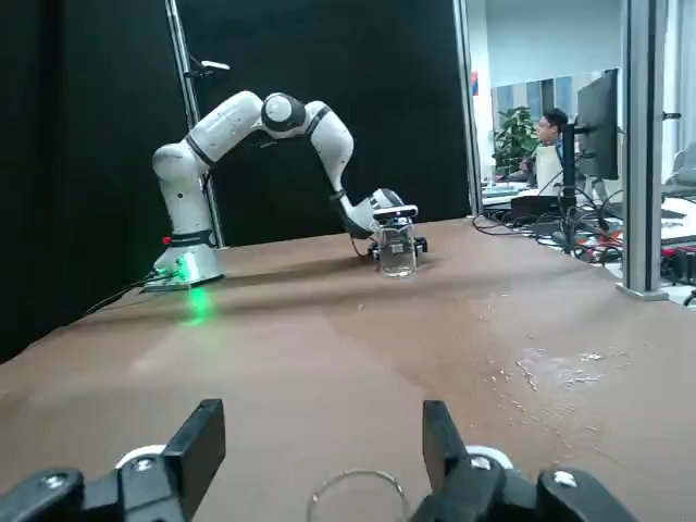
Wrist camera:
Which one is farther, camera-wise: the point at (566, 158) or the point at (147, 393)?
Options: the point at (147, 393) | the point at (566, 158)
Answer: the point at (566, 158)
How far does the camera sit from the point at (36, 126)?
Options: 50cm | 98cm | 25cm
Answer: 98cm
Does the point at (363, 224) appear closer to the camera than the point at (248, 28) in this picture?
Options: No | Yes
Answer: Yes
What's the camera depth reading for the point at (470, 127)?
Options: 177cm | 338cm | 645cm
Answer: 177cm
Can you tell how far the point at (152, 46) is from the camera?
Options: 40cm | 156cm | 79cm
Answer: 156cm
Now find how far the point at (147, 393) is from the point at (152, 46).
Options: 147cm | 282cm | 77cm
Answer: 147cm
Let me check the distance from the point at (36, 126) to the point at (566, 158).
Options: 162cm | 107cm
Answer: 162cm
